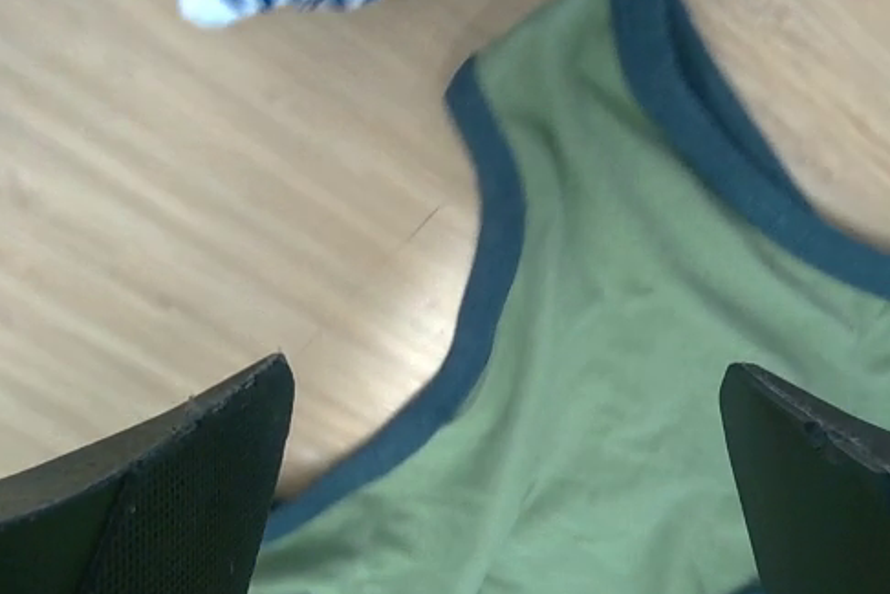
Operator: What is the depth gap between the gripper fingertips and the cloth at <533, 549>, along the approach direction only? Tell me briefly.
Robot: Something like 0.030m.
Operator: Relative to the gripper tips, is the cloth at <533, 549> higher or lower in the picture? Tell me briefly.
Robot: The cloth at <533, 549> is lower in the picture.
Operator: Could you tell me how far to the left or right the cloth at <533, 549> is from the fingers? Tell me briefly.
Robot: Roughly 0.006m to the right for the cloth at <533, 549>.
